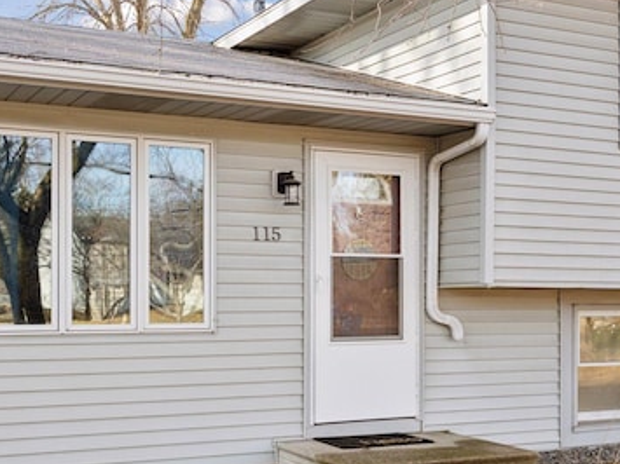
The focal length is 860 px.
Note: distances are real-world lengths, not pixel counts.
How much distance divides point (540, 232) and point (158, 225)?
9.62 ft

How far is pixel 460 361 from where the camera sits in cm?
687

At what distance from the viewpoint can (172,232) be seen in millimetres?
5917

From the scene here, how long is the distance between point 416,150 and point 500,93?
775 mm

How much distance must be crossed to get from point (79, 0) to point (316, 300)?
10773 millimetres

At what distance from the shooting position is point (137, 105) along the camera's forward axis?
222 inches

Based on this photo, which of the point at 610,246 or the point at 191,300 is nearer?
the point at 191,300

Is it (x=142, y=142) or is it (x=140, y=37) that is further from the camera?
(x=140, y=37)

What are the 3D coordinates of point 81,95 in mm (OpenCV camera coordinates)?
(-1425, -852, 5306)

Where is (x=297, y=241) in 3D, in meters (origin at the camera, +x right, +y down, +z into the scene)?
(-0.09, 0.07, 6.32)

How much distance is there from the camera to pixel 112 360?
561 centimetres

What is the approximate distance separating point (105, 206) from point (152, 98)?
2.64 ft

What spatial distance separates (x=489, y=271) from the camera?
6.43 metres

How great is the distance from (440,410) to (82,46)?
387 cm

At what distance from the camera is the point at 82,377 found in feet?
18.0

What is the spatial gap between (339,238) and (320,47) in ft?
9.79

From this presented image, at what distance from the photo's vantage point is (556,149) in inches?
267

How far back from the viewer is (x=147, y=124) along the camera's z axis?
5.82 meters

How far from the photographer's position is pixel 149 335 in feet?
18.8

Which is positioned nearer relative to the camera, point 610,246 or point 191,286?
point 191,286

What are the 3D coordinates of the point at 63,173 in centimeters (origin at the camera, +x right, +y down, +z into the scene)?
(-160, -38, 553)
